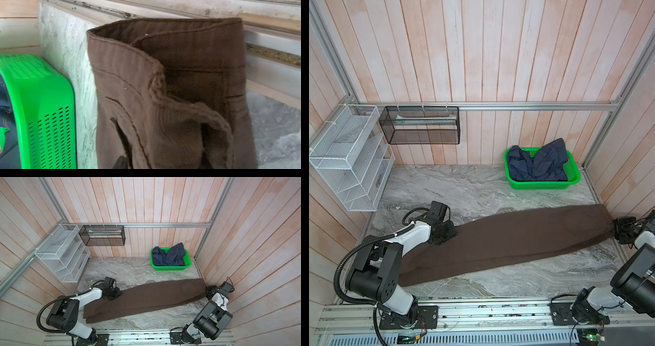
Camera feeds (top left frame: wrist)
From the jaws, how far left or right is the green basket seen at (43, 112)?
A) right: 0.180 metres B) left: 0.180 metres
B) left: 0.180 metres
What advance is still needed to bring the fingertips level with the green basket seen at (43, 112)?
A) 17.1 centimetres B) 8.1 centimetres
A) 17.1 centimetres
